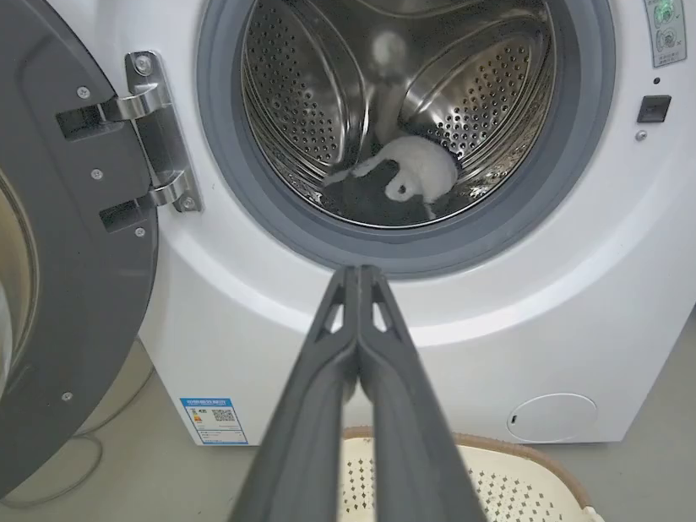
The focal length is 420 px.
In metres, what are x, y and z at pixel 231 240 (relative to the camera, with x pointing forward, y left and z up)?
(0.427, 0.119, 0.021)

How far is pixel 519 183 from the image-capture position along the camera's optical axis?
401 mm

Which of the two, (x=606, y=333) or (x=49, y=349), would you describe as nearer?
(x=49, y=349)

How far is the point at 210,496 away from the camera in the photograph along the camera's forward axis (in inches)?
23.15

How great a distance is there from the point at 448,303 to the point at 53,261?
0.360 meters

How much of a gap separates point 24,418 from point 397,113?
63.8 cm

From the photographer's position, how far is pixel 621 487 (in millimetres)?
534

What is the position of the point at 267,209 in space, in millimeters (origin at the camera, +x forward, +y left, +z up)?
(403, 79, 49)

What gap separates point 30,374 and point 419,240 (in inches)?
14.52

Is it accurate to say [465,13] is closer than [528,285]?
No

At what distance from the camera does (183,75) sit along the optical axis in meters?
0.340

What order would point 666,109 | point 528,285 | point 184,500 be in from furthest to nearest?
point 184,500 > point 528,285 > point 666,109

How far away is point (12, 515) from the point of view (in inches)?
23.04

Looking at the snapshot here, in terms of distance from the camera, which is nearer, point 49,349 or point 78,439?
point 49,349

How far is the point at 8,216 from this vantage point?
274mm

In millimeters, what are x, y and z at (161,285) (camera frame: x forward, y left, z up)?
(440, 195, -26)

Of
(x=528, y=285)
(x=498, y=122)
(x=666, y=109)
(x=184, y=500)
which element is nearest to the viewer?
(x=666, y=109)

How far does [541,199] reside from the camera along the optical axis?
375 millimetres

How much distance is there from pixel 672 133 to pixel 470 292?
0.761 ft

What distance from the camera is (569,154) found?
13.78 inches

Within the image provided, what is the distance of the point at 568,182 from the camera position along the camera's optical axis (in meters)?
0.365

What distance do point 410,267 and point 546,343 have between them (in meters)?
0.178

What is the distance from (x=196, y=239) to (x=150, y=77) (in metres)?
0.156
